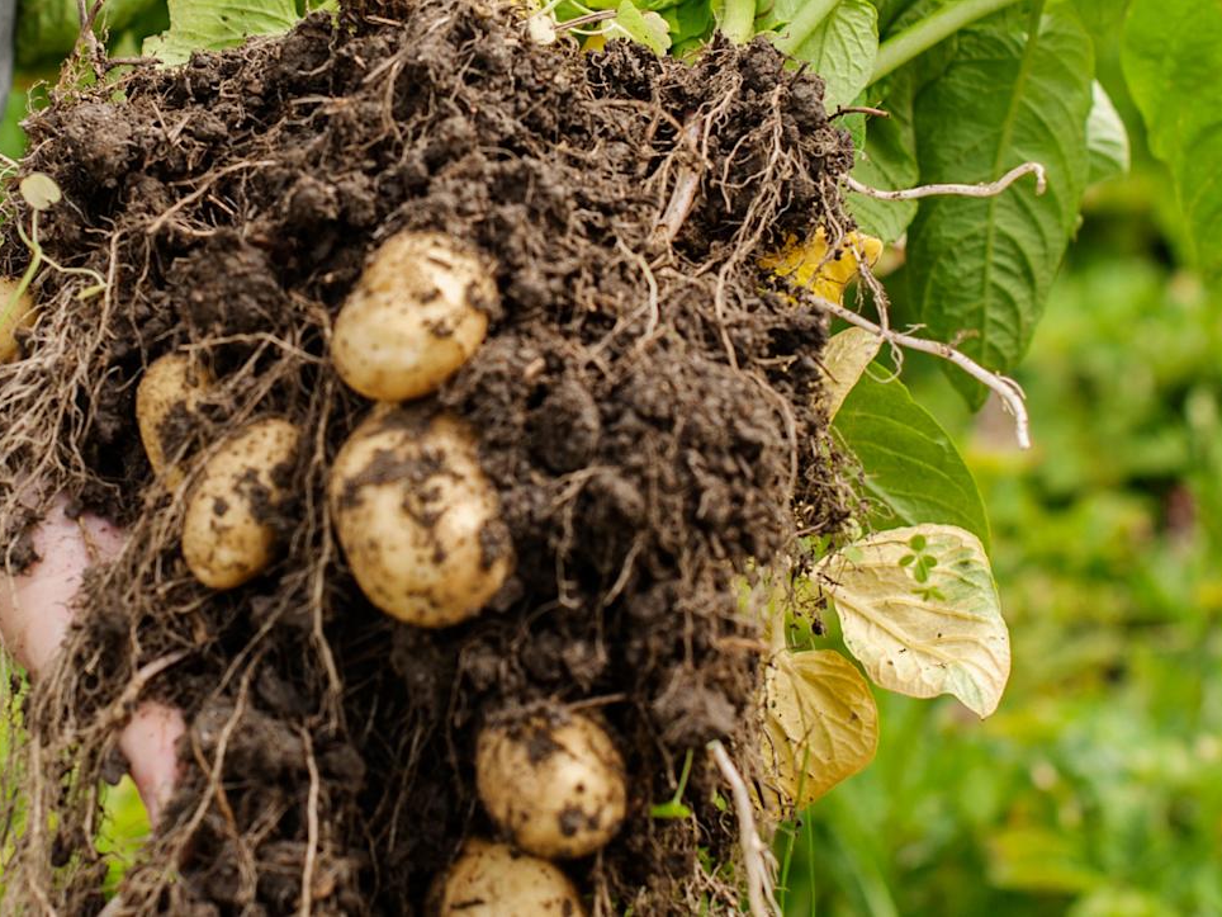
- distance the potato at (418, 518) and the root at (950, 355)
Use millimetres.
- Around 164 millimetres.
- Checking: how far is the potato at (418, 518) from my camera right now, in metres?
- Somewhere near 0.459 metres.
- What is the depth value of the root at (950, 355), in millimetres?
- That's 534 millimetres.
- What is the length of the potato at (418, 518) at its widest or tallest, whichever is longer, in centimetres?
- Roughly 5.2 centimetres at its longest.
